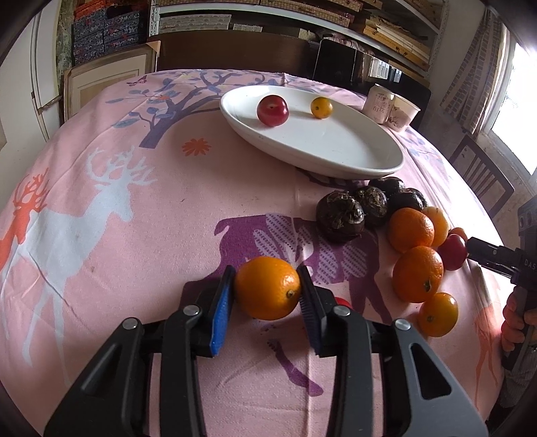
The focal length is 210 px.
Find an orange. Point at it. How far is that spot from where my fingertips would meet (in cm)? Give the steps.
Where the fingertips would meet: pixel (265, 275), depth ≈ 13.1 cm
Orange: pixel (267, 287), depth ≈ 9.5 cm
Forward = object depth - fingertip depth = 9.5 - 13.1 = -3.6 cm
Right of the fingertips ≈ 0.1 cm
Down from the fingertips ≈ -0.3 cm
Straight-line distance = √(forward² + right² + down²) = √((-3.6)² + 0.1² + (-0.3)²) = 3.6 cm
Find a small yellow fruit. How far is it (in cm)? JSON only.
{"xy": [321, 108], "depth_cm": 28.5}
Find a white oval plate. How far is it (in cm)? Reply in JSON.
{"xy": [336, 148], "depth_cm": 24.6}
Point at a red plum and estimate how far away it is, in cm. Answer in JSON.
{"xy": [273, 110], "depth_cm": 22.0}
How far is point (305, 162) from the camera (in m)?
0.17
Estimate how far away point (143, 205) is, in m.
0.15
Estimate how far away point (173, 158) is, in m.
0.19
